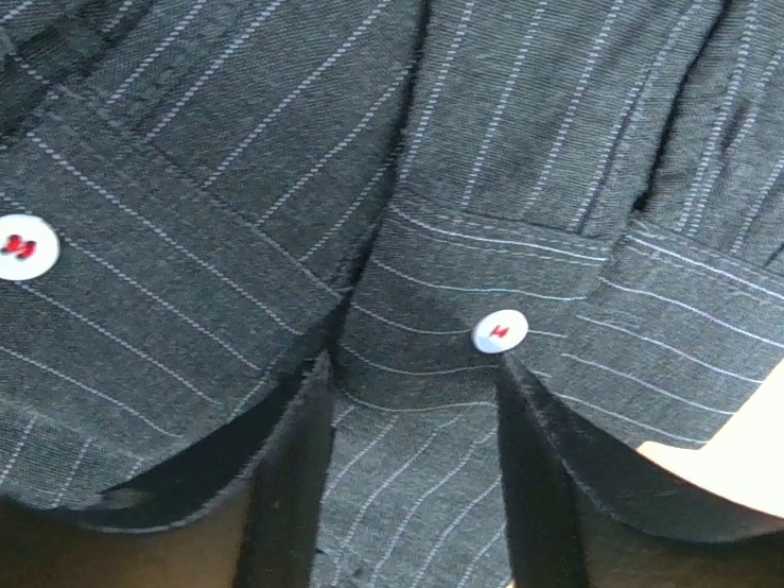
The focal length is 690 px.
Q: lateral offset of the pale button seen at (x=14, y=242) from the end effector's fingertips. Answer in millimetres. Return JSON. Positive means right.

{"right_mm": -63}

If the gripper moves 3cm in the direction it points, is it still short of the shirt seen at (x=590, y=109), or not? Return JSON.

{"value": false}

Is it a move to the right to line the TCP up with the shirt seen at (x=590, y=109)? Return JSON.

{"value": true}

